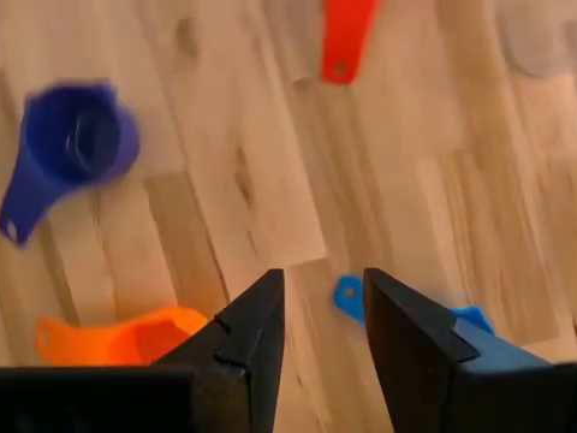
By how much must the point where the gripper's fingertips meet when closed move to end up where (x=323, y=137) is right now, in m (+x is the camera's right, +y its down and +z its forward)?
(0.018, -0.083, 0.209)

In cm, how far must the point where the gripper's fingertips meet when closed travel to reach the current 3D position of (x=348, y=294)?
21.9

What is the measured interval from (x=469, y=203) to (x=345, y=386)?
184 millimetres

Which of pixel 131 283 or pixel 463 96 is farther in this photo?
pixel 131 283

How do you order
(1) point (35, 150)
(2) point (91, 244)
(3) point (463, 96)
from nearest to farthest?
(1) point (35, 150)
(3) point (463, 96)
(2) point (91, 244)

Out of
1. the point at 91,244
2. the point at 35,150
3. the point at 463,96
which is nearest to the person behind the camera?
the point at 35,150

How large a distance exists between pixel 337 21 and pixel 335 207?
0.143 meters

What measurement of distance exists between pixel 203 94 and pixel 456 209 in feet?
0.747

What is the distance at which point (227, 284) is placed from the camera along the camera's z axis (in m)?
0.330

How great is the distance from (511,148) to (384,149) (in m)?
0.102

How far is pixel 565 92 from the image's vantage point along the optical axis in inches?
12.04

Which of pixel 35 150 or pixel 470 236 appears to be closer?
pixel 35 150

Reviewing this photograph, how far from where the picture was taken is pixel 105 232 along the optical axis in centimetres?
33.1

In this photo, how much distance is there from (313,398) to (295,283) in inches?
3.97

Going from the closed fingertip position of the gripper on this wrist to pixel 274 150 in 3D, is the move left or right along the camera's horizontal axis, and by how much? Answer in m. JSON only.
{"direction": "left", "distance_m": 0.022}

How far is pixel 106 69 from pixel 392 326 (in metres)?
0.332

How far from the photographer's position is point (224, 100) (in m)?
0.321

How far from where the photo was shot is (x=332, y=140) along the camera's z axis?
0.318 metres

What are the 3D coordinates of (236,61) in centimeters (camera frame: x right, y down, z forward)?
(-4.3, -12.7, 31.9)

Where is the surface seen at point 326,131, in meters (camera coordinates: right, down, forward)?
(0.031, -0.069, 0.318)

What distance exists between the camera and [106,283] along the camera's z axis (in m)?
0.333

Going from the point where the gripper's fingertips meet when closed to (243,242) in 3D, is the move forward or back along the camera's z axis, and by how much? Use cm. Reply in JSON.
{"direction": "forward", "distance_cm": 21.8}

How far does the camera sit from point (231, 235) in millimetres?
327

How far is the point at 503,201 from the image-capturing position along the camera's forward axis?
0.314 m

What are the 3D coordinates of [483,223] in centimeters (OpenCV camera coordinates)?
(15.9, 0.5, 31.5)

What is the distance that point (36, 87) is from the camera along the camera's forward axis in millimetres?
328
